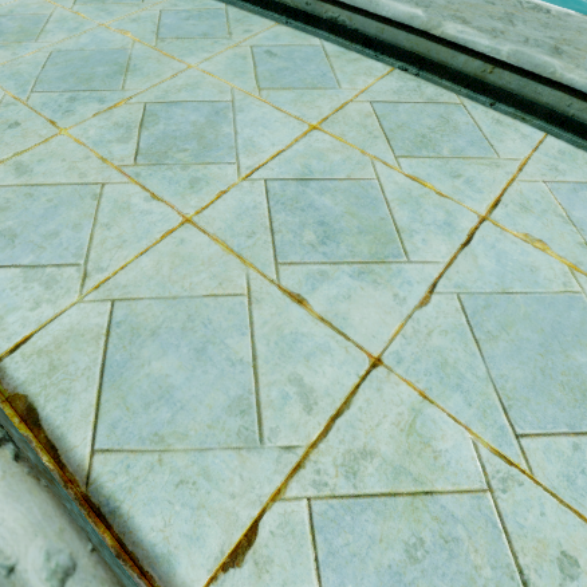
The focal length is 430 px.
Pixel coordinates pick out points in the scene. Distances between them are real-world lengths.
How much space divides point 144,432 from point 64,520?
39 centimetres

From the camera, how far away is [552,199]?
6.27 feet

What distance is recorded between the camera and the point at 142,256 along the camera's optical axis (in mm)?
1606

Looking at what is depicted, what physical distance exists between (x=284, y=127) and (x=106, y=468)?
1.62m

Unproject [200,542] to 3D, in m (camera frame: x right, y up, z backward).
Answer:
(-0.24, -0.62, -1.16)

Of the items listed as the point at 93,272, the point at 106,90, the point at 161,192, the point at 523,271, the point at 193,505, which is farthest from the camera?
the point at 106,90

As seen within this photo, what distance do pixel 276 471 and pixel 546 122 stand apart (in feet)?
6.90

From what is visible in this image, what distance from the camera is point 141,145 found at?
196 centimetres

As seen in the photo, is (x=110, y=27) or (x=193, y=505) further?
(x=110, y=27)

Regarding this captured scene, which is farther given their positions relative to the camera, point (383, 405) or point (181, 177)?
point (181, 177)

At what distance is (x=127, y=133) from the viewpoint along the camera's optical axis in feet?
6.60

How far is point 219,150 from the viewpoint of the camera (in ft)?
6.43

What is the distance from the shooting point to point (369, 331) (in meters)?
1.50

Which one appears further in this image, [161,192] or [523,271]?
[161,192]

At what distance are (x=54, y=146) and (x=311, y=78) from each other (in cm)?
141

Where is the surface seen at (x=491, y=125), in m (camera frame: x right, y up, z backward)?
(1.03, 0.88, -2.17)

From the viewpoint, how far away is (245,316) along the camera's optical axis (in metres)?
1.50

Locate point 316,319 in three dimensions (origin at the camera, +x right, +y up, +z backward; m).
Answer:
(0.08, -0.08, -1.51)

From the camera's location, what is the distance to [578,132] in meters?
2.08

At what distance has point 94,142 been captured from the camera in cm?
196

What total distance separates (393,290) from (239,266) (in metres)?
0.58

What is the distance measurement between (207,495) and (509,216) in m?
1.58

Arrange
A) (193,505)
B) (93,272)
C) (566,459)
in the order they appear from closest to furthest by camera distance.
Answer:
(193,505) → (566,459) → (93,272)
